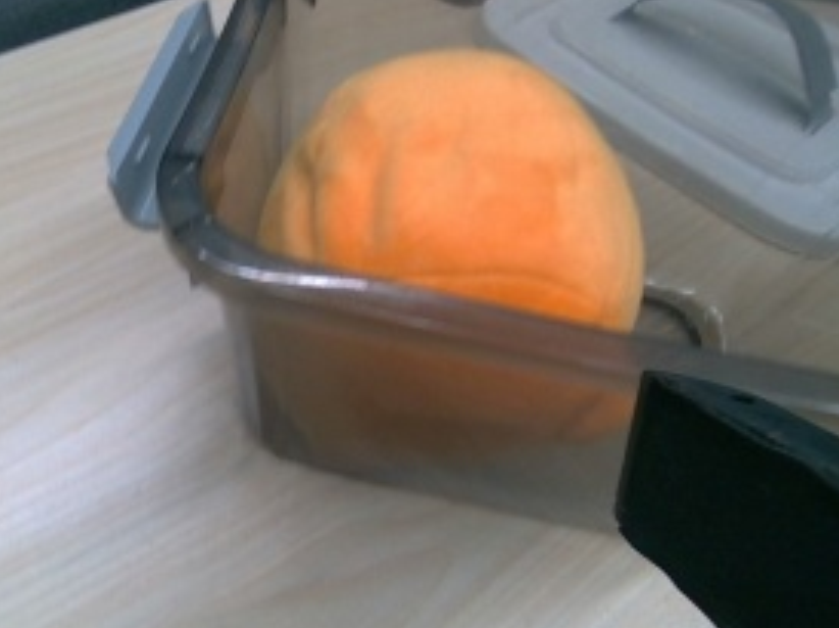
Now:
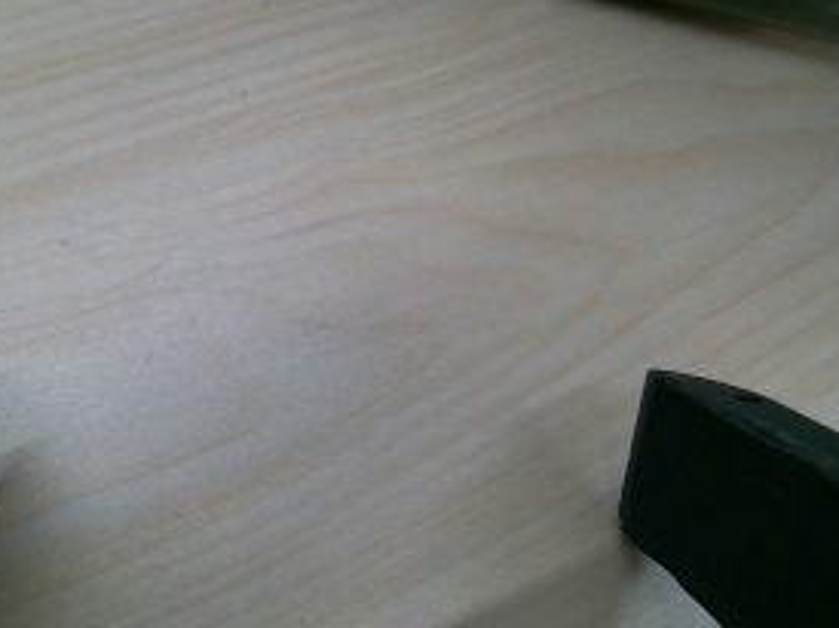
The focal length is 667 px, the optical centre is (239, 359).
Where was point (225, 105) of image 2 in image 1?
[117, 578]
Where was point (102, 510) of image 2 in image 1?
out of view
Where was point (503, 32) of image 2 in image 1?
[271, 498]
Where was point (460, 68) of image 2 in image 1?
[246, 530]
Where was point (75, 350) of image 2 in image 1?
out of view
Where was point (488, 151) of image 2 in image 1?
[261, 589]
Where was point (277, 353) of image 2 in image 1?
out of view
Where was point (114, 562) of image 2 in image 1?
out of view
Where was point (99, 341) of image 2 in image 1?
out of view
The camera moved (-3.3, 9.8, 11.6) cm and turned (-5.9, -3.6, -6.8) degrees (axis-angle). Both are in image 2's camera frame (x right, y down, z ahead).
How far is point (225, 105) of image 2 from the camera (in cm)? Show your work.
In image 1: (117, 578)
Lens distortion: small
Without the rotation = (117, 578) rotated by (5.9, 3.6, 6.8) degrees = (142, 490)
Parallax in y = 490 − 105 = 385 px
Pixels from centre = 490 − 359 = 131 px
Depth = (focal length × move down − pixels from centre × move ahead) ÷ parallax = (667 × 9.8 − 131 × 11.6) ÷ 385 = (6536.6 − 1519.6) ÷ 385 = 5017 ÷ 385 = 13.0 cm
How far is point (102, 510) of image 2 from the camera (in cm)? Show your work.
In image 1: out of view, so can't triangulate
Depth ≈ 9.8 cm
